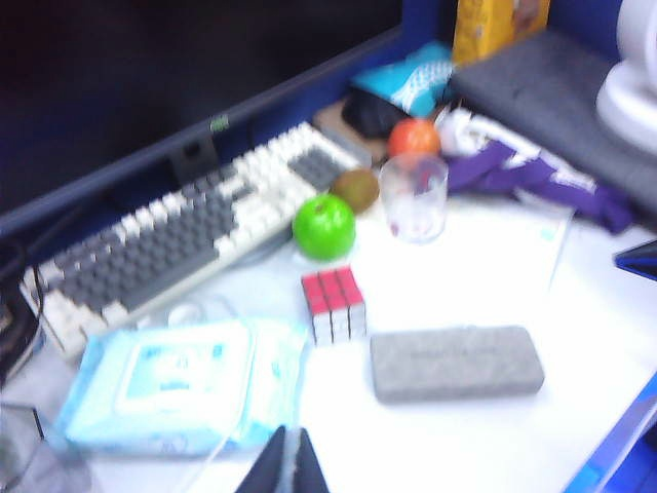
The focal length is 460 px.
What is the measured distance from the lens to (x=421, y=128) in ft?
2.15

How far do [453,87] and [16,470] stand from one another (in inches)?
27.80

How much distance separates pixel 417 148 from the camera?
0.65m

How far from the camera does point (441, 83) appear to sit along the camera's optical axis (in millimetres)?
746

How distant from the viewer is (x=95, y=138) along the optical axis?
0.43 meters

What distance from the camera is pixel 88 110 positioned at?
16.30 inches

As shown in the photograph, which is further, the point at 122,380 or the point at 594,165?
the point at 594,165

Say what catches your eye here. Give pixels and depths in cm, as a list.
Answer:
- keyboard [175, 231]: 58.6 cm

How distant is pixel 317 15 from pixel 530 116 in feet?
1.03

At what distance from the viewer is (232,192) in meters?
0.63

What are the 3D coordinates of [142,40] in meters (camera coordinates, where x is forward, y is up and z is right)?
(0.413, 0.182, -0.172)

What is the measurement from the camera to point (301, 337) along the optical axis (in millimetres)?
484

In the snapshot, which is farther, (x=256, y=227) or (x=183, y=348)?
(x=256, y=227)

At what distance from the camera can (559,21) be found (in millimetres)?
786

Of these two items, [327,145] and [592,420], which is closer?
[592,420]

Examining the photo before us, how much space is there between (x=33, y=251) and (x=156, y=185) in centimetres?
16.6

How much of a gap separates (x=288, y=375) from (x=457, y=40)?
65.5cm

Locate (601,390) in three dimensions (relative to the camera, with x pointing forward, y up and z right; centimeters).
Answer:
(44.8, -13.7, 25.2)
